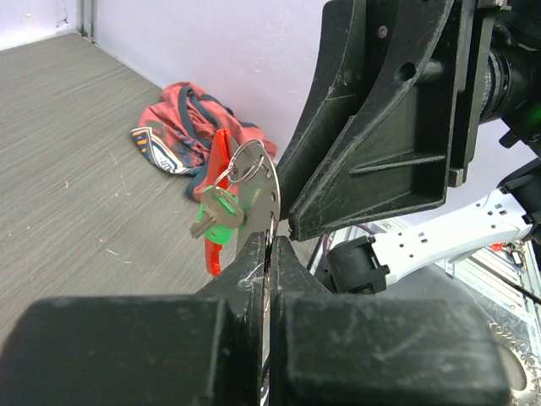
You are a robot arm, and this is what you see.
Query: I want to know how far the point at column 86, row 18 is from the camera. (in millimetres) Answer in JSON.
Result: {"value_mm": 760}
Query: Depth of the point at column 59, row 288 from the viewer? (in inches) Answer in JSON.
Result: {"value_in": 16.2}
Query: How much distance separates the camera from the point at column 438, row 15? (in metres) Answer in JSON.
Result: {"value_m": 0.126}
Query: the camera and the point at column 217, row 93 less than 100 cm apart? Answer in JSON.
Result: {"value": true}
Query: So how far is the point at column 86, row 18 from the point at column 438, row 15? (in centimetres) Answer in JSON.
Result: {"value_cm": 87.9}
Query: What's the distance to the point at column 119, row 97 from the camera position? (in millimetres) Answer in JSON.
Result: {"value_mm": 667}
